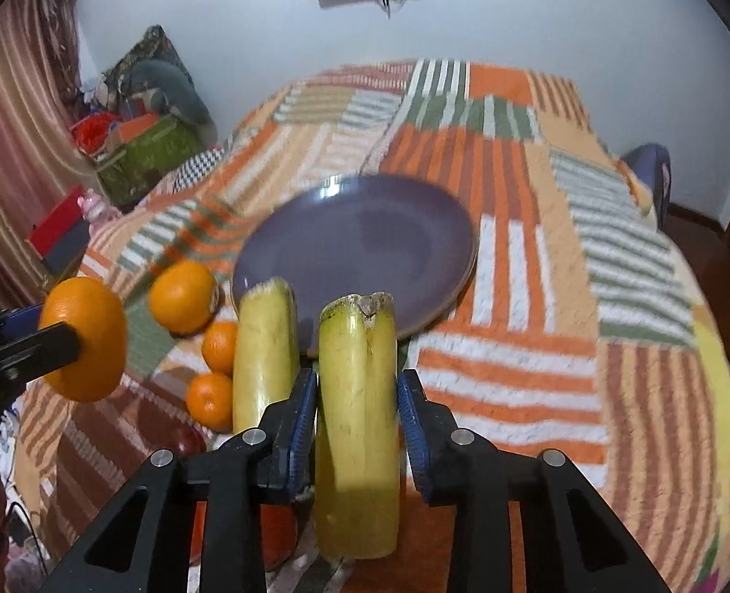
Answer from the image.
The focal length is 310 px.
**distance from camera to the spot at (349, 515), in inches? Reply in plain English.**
Seen from the camera, the spot at (349, 515) lies at a depth of 3.6 in.

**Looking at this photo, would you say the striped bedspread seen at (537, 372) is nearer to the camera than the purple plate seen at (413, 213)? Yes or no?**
Yes.

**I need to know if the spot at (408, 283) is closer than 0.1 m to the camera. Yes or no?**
No.

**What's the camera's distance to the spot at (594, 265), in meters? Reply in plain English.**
Looking through the camera, the spot at (594, 265) is about 0.191 m away.

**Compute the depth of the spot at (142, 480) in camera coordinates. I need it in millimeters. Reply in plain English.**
From where the picture was taken, the spot at (142, 480) is about 50 mm away.

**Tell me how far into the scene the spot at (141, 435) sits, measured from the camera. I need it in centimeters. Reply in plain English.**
Looking through the camera, the spot at (141, 435) is about 16.1 cm away.

